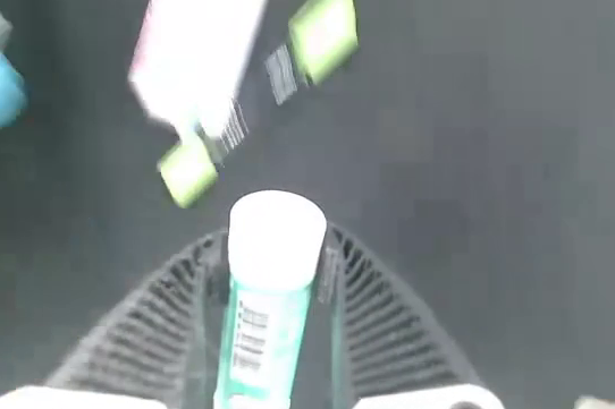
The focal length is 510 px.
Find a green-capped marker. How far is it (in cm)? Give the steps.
Position in the image: (322, 28)
Opposite edges: (302, 6), (350, 54)
Apparent size = sqrt((350 - 302)^2 + (54 - 6)^2) = 68 px
Physical size ≈ 3.9 cm
Distance from the camera = focal length * physical size / apparent size = 510 * 3.9 / 68 = 29.2 cm
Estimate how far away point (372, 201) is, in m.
0.297
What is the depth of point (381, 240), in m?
0.295
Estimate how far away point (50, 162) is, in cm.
25.7
